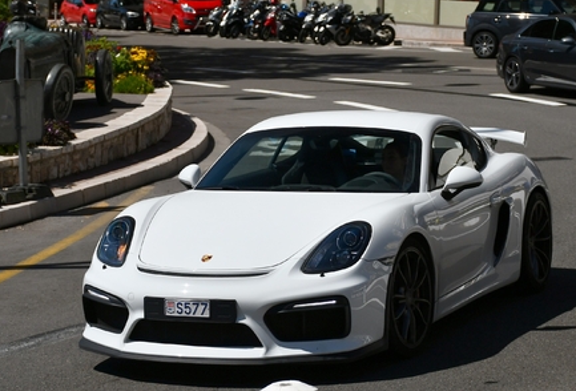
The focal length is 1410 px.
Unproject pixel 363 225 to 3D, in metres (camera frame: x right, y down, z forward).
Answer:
(0.39, 0.15, 7.26)

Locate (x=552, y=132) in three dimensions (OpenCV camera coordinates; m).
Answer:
(3.62, -0.87, 19.40)

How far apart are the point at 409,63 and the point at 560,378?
28183 mm

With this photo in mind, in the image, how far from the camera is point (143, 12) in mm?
55148

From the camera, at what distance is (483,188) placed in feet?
28.1

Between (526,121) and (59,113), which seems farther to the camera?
(526,121)

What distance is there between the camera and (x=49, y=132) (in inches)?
564

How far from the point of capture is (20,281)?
9.98 m

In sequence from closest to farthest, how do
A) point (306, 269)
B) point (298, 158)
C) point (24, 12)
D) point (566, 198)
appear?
point (306, 269) → point (298, 158) → point (566, 198) → point (24, 12)

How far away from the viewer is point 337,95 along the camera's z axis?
83.8 feet

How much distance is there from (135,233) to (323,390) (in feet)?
4.47

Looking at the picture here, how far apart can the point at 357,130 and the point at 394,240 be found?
4.17ft

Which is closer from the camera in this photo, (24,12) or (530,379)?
(530,379)

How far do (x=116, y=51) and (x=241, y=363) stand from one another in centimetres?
1665

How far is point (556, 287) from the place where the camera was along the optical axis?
9.53 metres

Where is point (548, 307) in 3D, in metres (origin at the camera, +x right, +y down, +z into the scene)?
(1.63, 0.70, 8.88)

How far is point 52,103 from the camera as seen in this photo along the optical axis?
1555 centimetres

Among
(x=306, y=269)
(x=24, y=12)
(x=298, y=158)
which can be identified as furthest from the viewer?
(x=24, y=12)

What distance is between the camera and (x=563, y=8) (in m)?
36.1

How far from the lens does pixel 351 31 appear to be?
144ft

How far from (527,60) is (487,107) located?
96.0 inches

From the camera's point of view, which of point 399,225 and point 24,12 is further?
point 24,12

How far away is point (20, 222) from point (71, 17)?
4940 cm
